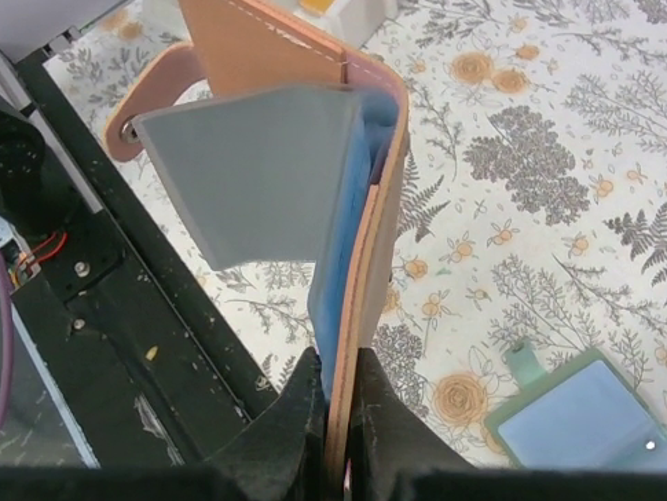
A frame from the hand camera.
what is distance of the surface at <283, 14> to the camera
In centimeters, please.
14.0 centimeters

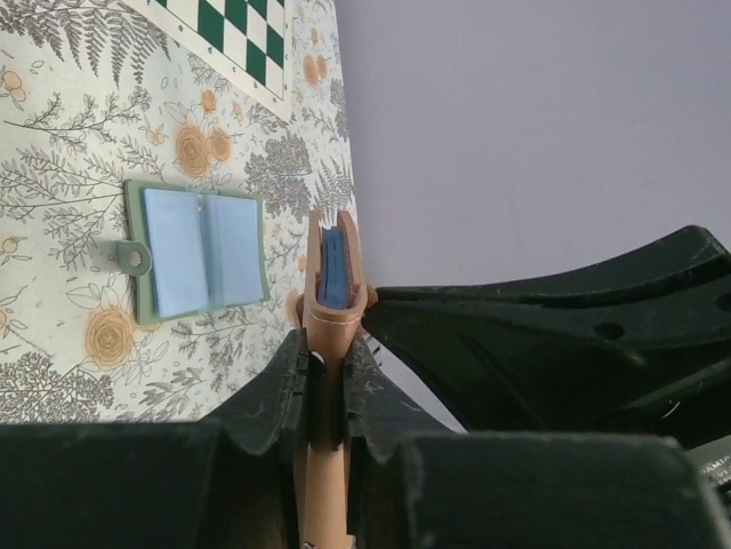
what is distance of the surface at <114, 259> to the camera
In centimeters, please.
32.6 centimeters

